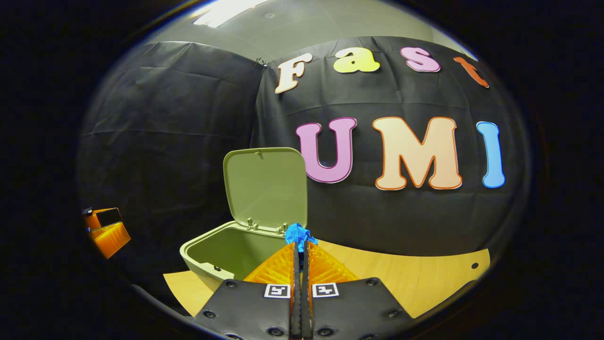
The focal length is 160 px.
- distant one of point x=375, y=275, point x=222, y=155: Point x=222, y=155.
- distant one of point x=180, y=170, point x=253, y=196: Point x=180, y=170.
- distant one of point x=269, y=66, point x=300, y=136: Point x=269, y=66.
- d(point x=222, y=155, point x=300, y=136): 497 millimeters.
- Euclidean point x=253, y=196–point x=375, y=275: 518 millimeters.
